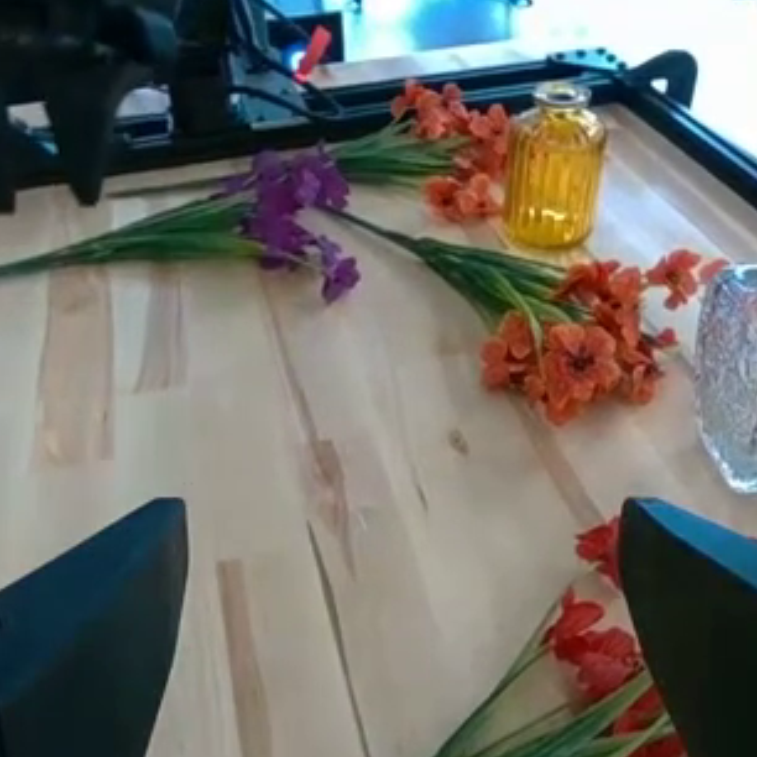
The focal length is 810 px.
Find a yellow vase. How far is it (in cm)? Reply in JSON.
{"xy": [557, 134], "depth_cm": 49.7}
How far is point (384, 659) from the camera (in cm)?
32.2
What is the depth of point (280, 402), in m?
0.440
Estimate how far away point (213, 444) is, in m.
0.418
